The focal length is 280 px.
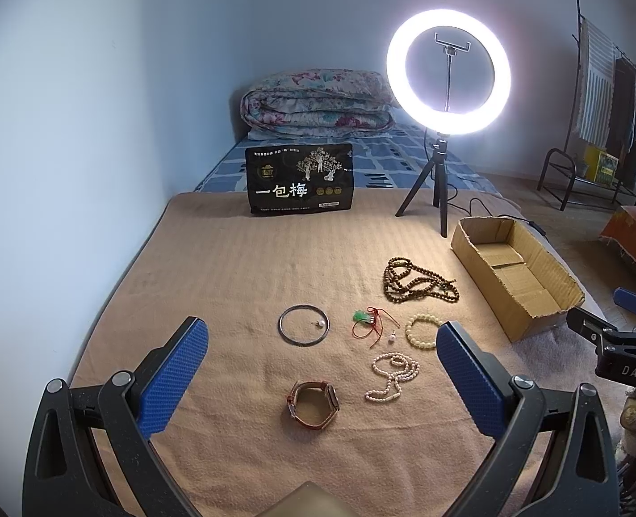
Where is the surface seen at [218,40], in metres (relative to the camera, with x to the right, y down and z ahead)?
(-0.399, -0.852, 0.781)

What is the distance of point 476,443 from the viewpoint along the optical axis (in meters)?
0.23

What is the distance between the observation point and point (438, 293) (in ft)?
1.36

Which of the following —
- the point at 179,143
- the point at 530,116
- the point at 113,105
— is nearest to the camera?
the point at 113,105

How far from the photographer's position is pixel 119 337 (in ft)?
1.10

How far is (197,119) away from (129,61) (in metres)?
0.40

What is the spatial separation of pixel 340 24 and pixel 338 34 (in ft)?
0.22

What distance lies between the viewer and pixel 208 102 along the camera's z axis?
0.82 m

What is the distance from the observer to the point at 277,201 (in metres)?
0.59

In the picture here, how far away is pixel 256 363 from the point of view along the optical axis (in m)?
0.33

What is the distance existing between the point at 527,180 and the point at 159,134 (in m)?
2.44

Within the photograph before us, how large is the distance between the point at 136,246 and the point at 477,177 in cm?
108.0

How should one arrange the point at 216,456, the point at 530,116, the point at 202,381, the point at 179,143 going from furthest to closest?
1. the point at 530,116
2. the point at 179,143
3. the point at 202,381
4. the point at 216,456

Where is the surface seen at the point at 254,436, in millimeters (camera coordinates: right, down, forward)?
(-70, 199, 254)

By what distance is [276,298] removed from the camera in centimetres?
41.9

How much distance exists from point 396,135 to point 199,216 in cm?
110.6

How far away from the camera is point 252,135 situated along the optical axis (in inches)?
45.52

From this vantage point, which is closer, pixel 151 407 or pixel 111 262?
pixel 151 407

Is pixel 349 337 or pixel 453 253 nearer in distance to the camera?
pixel 349 337

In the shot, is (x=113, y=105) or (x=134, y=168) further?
(x=134, y=168)

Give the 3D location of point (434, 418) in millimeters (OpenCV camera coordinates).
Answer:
(135, 189, 261)

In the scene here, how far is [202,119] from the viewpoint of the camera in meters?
0.79

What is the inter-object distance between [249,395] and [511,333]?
37.3cm
